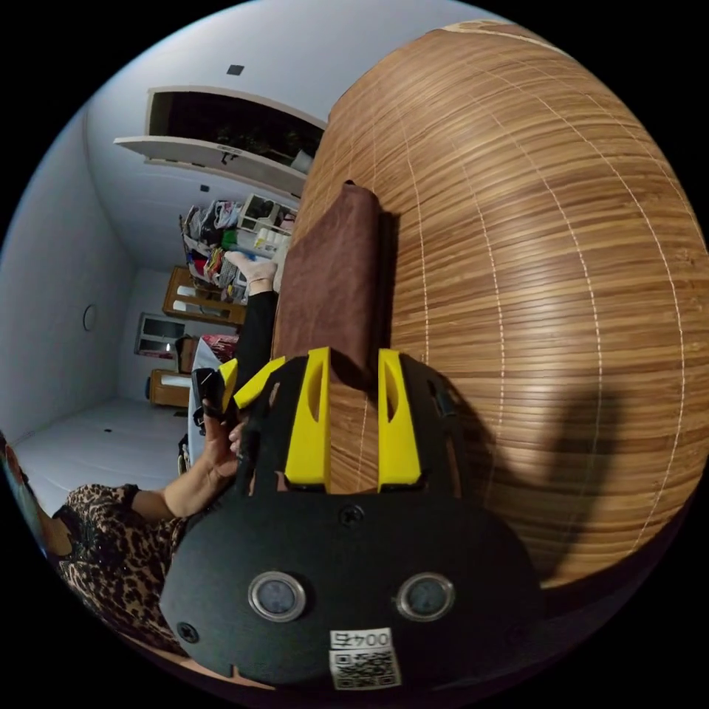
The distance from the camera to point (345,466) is 0.242 m.
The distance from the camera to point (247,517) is 0.042 m.
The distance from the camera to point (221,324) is 4.697 m.
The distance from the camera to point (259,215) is 2.185 m.
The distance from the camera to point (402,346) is 0.196 m.
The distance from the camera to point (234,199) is 2.076 m.
